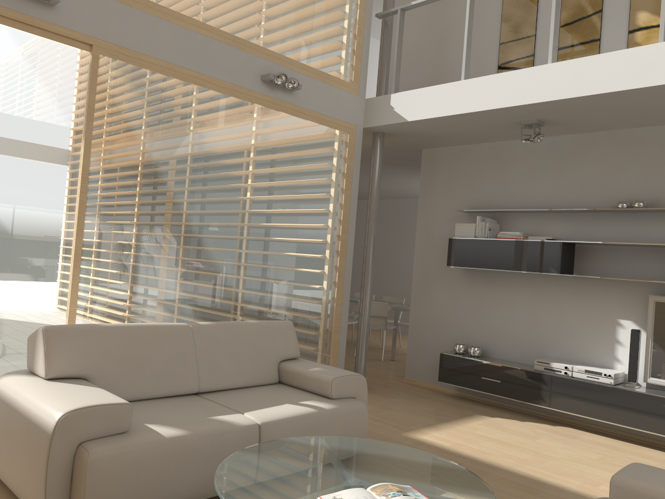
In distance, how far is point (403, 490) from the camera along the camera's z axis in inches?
92.4

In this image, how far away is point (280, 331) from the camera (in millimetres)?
4130

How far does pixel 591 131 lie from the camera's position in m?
5.33

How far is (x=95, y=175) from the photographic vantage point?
13.1ft

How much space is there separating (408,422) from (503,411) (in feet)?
3.99

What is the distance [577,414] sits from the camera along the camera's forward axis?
4976 millimetres

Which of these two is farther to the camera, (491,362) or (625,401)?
(491,362)

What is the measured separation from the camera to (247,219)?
4.91 m

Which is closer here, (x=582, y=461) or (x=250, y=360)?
(x=250, y=360)

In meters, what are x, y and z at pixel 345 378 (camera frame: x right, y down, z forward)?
(0.09, 0.84, 3.76)

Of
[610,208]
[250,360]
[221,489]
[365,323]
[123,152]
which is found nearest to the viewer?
[221,489]

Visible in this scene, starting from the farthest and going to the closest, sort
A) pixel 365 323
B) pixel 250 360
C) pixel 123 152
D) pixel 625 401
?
pixel 365 323 > pixel 625 401 > pixel 123 152 > pixel 250 360

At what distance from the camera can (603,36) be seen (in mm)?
5351

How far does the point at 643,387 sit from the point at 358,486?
3493 millimetres

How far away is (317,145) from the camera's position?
546cm

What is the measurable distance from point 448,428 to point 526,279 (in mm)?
1782

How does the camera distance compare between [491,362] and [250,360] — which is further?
[491,362]

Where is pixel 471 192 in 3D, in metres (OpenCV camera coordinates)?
(1.50, -0.61, 6.21)

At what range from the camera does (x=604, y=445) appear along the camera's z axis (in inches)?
184

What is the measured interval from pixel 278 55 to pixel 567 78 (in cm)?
240

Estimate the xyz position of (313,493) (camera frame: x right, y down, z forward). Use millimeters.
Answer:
(-74, 978, 2310)

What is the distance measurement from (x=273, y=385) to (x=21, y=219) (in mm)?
1955

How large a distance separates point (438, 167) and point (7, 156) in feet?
14.4
